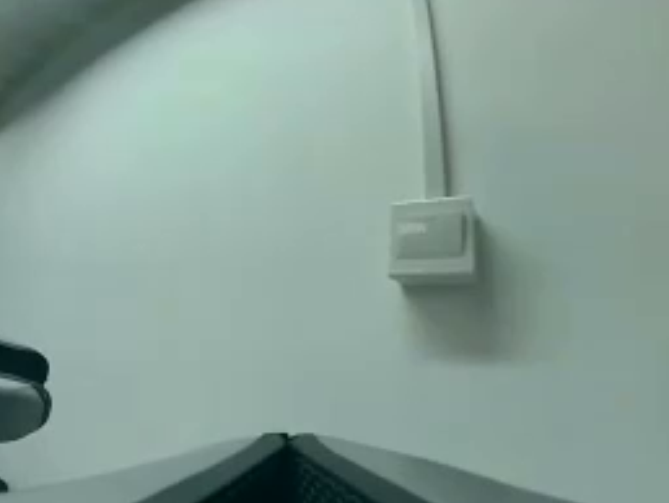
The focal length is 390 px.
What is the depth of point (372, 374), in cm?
39.8
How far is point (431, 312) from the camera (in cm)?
39.0
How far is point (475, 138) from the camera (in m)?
0.430
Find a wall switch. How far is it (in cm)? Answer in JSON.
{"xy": [434, 237], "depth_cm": 37.1}
